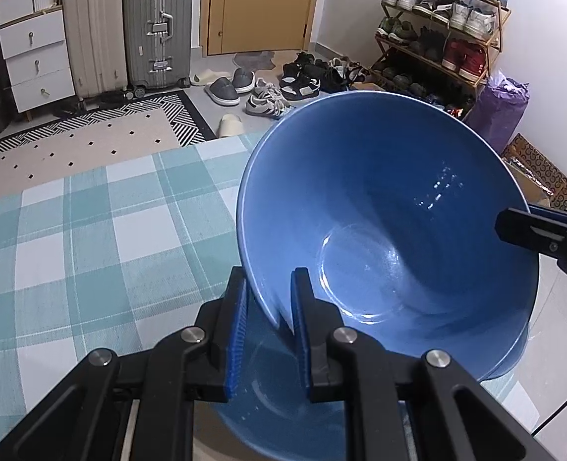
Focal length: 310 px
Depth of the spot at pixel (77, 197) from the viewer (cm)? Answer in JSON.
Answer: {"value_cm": 38.2}
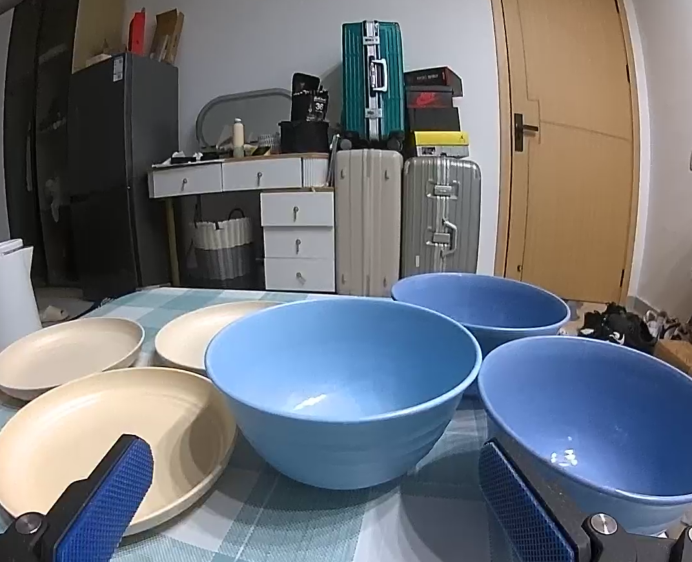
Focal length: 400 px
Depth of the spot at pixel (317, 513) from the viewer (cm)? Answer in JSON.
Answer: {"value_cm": 20.2}
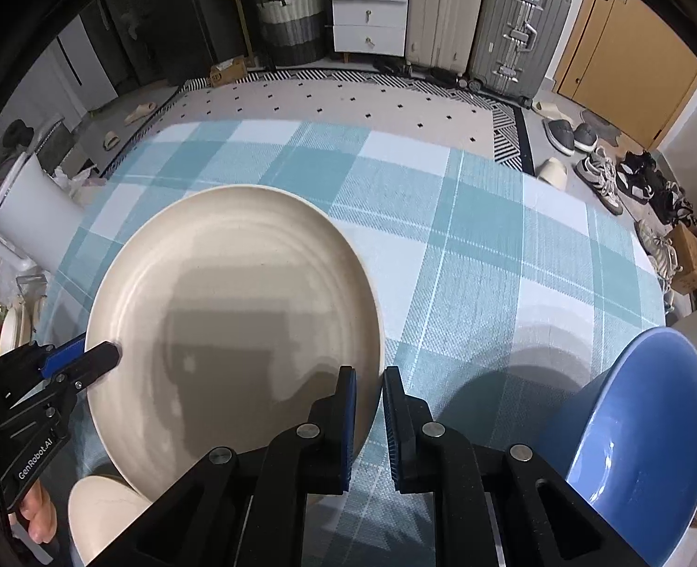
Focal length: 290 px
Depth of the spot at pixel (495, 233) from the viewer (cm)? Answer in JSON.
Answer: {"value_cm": 18.8}
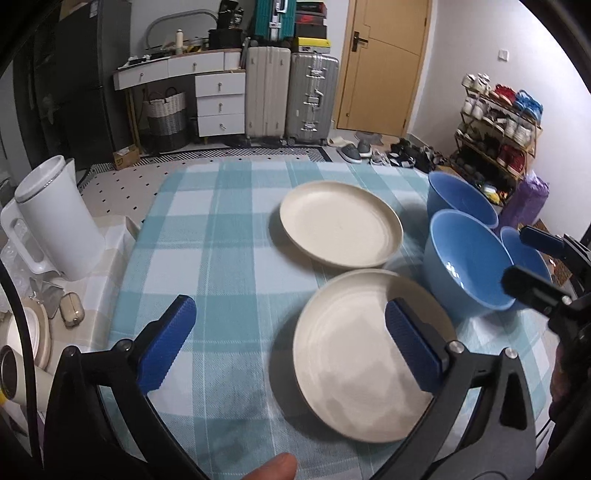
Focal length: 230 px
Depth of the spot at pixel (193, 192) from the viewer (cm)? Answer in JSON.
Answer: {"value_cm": 40.0}
